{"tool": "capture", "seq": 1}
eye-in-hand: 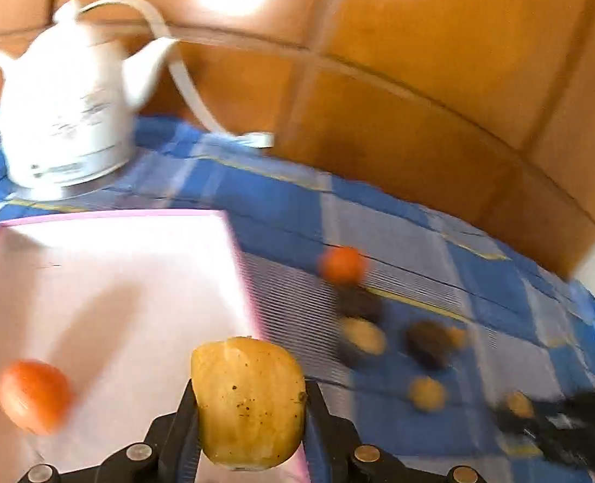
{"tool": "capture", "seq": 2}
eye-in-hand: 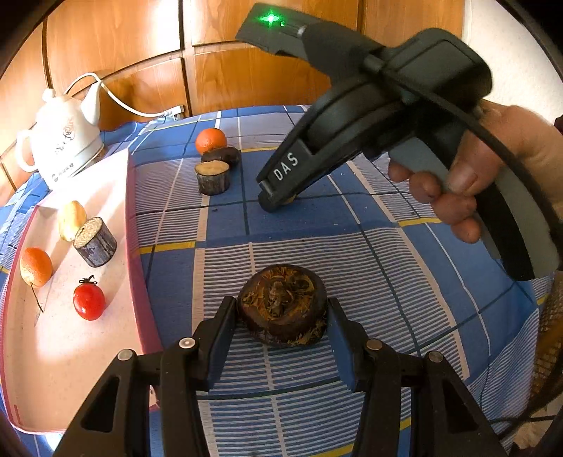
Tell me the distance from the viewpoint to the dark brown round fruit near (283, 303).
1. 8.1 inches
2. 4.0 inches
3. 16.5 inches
2
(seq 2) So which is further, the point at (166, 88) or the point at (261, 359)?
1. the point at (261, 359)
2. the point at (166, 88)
2
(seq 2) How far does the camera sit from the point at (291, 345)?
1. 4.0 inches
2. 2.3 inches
1
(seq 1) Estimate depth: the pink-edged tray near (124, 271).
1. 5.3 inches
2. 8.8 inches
2
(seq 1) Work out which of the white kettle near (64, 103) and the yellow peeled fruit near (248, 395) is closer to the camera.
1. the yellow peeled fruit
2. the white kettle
1
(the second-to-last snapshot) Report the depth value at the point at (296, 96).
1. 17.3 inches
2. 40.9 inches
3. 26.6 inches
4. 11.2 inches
1
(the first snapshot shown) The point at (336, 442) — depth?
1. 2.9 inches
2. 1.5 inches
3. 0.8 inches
1
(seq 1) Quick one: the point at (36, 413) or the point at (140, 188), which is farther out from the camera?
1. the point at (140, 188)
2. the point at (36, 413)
1
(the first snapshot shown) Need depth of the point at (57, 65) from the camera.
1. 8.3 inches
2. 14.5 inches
1
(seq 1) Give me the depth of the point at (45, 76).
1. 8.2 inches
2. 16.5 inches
1
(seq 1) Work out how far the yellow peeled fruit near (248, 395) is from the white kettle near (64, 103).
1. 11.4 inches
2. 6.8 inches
1
